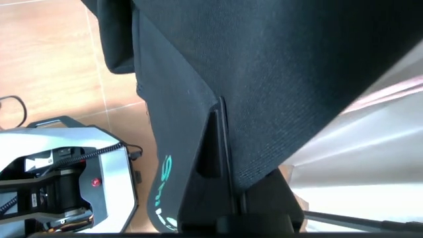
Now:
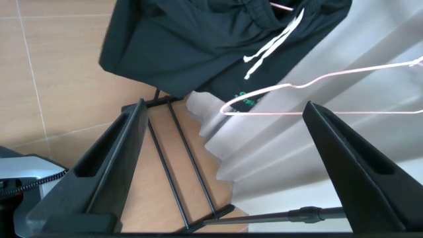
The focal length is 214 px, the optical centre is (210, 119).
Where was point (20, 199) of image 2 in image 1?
[84, 166]
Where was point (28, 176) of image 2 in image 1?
[89, 145]
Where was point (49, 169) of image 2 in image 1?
[107, 141]
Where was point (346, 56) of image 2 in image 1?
out of view
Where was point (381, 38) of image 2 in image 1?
out of view
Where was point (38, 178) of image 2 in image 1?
[97, 148]
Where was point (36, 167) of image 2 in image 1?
[95, 138]
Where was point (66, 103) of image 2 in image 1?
[122, 77]
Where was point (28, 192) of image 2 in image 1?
[90, 160]
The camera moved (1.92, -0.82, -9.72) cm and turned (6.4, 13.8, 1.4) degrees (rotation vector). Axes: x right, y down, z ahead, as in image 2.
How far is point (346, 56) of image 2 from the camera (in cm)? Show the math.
Same point in image 1: out of view, so can't triangulate
Depth by eye ≈ 49.4 cm
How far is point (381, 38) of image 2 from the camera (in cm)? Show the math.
Same point in image 1: out of view, so can't triangulate
Depth by eye ≈ 43.1 cm
